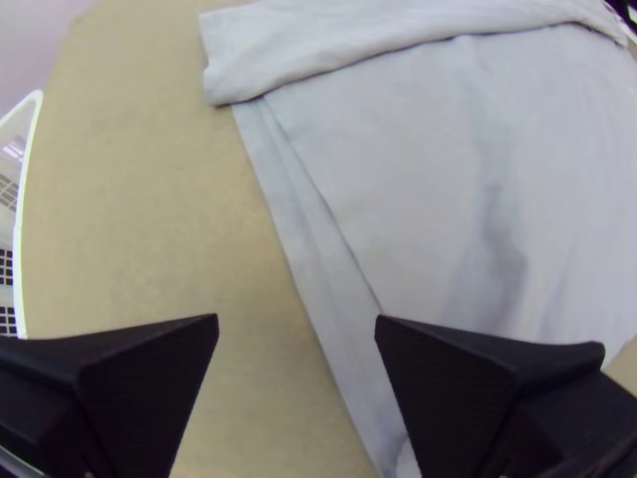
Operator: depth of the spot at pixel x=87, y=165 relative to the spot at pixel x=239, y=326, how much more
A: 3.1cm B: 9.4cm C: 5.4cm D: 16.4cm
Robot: A
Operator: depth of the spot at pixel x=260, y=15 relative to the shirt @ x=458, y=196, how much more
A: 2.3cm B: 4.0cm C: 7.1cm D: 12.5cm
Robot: B
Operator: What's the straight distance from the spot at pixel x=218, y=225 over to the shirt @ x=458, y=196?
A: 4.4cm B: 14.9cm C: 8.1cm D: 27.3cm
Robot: B
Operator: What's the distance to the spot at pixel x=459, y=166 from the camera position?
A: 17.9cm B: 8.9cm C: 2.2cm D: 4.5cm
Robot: A
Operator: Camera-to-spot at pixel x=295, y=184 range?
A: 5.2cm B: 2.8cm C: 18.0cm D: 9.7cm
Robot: C
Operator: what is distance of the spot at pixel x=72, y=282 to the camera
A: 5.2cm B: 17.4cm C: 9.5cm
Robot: B
